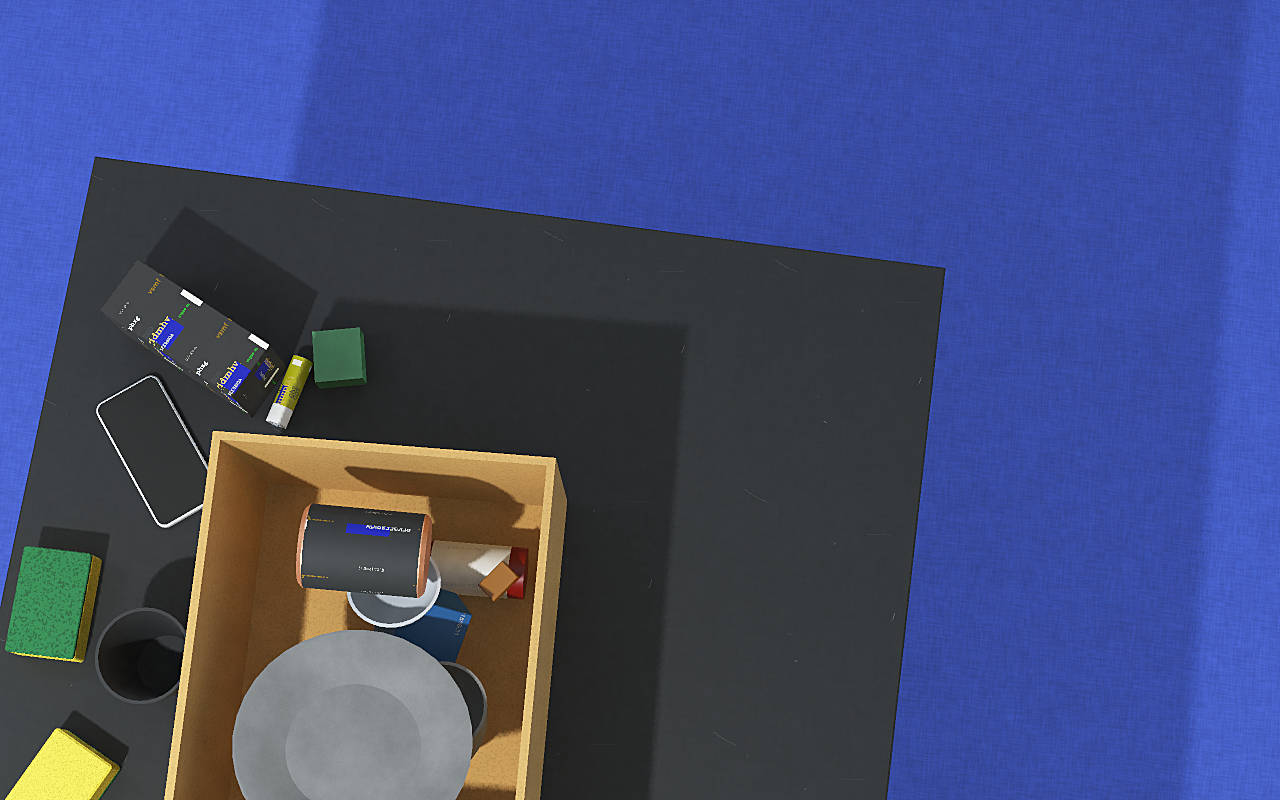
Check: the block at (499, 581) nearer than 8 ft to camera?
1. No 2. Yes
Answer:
2
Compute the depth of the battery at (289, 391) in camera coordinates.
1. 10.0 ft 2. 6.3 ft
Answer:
2
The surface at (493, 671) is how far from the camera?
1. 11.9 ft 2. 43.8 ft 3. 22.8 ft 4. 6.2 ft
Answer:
4
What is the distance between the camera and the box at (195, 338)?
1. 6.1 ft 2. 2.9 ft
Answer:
1
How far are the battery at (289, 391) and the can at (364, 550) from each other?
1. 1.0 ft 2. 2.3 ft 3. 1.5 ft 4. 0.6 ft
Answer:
1
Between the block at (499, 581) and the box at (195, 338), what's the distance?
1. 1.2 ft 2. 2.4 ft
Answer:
1
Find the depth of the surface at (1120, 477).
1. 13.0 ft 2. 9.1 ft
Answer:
2
